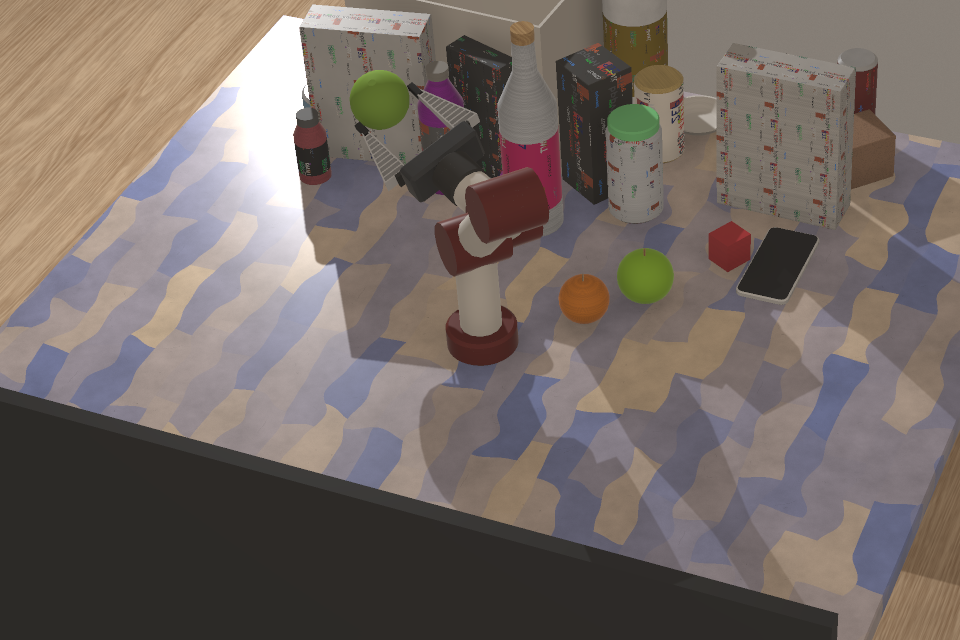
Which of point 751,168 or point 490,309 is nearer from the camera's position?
point 490,309

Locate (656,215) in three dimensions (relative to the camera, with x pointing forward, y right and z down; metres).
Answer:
(3.004, 0.232, -0.137)

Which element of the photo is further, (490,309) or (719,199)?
(719,199)

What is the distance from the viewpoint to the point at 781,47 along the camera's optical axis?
11.685 feet

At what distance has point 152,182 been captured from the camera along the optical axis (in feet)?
10.35

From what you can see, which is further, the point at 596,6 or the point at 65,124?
the point at 65,124

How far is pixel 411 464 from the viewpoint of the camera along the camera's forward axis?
268.4 cm

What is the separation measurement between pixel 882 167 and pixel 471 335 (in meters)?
0.63

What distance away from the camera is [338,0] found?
4.97m

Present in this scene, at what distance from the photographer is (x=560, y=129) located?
3.04 metres

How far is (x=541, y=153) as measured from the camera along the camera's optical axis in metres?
2.92

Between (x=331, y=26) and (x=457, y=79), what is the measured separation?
0.595ft

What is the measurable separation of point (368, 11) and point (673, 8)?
71.4 cm

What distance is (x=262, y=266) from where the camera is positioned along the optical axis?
299.3 cm

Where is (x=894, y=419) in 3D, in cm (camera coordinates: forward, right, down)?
(268.5, 48.7, 11.7)

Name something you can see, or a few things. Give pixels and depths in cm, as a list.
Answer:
- bottle (531, 123): 288.3 cm
- phone (777, 266): 290.5 cm

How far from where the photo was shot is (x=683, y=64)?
3.66m

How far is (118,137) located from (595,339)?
80.20 inches
